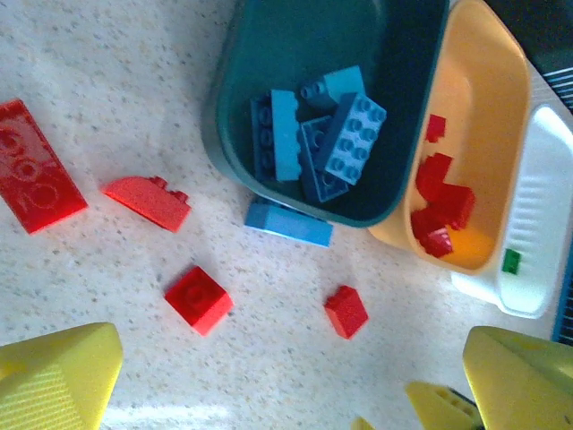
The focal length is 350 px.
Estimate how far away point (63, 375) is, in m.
0.072
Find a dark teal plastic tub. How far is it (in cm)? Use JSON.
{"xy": [283, 44], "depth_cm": 27.7}
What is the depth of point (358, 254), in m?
0.344
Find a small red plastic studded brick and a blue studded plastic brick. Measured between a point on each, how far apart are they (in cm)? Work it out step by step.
Small red plastic studded brick: at (198, 297), depth ~ 23.8 cm
Blue studded plastic brick: at (351, 138), depth ~ 26.2 cm
Difference in the image plane ~ 15.8 cm
Depth difference = 26.2 - 23.8 = 2.4 cm
Straight-line distance = sqrt(difference in the image plane**2 + depth difference**2) = sqrt(15.8**2 + 2.4**2) = 16.0 cm
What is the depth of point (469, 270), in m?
0.335
